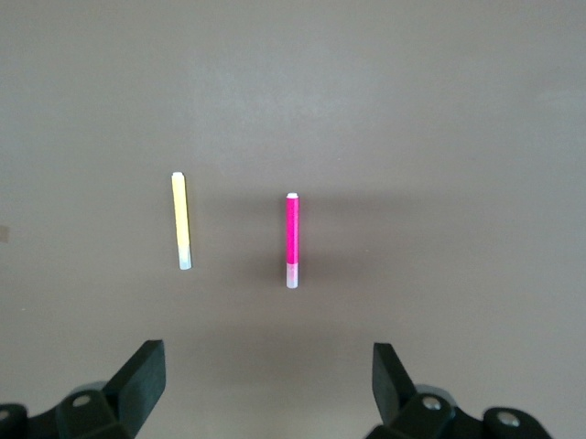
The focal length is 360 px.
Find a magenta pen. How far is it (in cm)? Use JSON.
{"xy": [293, 240], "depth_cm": 48.1}
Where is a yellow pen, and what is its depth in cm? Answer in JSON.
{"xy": [180, 221], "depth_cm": 47.8}
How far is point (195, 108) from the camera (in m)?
0.454
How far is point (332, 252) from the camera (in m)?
0.495
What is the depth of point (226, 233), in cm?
48.8
